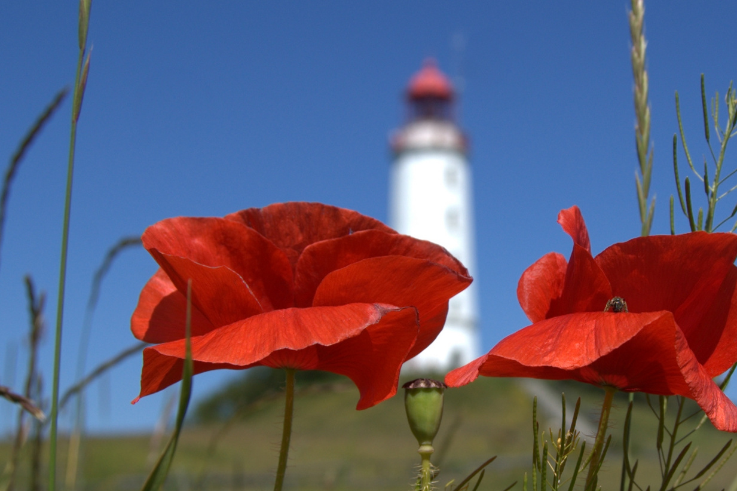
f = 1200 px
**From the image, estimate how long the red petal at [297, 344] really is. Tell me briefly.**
Looks like 5.9 centimeters.

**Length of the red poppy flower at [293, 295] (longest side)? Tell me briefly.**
Best guess, 7.4 centimeters.

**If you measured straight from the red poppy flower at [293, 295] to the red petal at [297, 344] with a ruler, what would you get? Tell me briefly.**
Somewhere around 3.2 centimeters.

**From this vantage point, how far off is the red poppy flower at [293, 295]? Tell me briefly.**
Approximately 28.2 centimeters.

